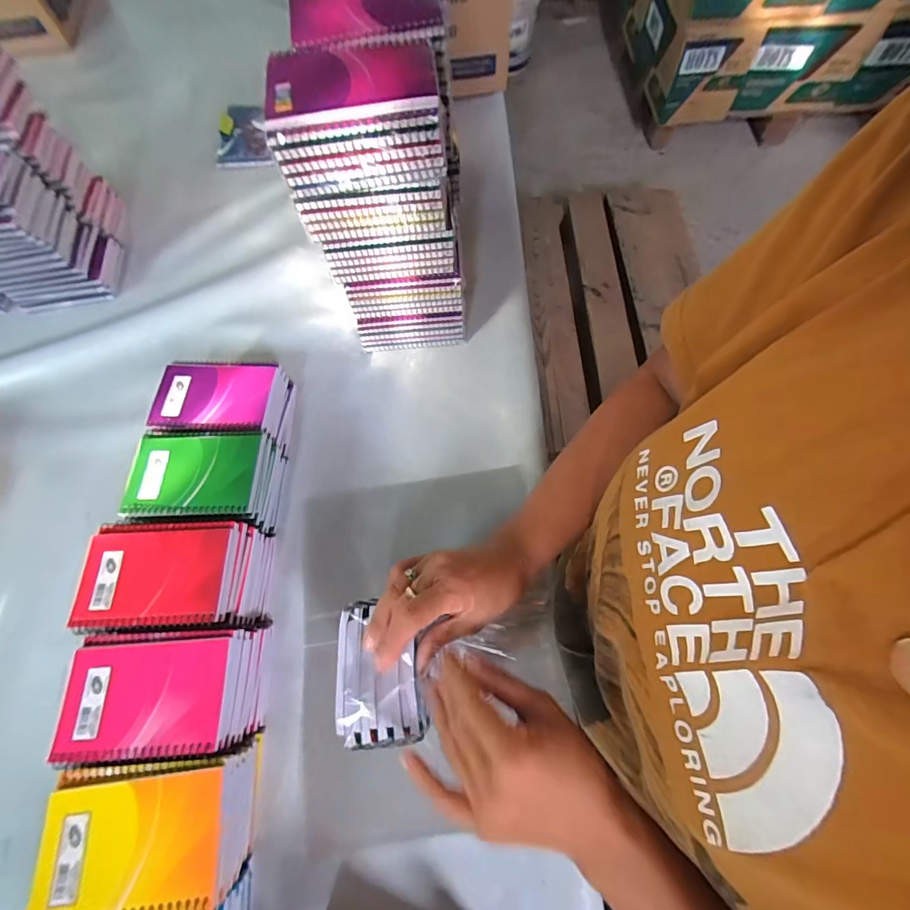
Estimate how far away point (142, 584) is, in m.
0.379
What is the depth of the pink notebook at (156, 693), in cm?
34.9
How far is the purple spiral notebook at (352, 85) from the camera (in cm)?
33.3
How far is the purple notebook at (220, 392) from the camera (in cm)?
48.1
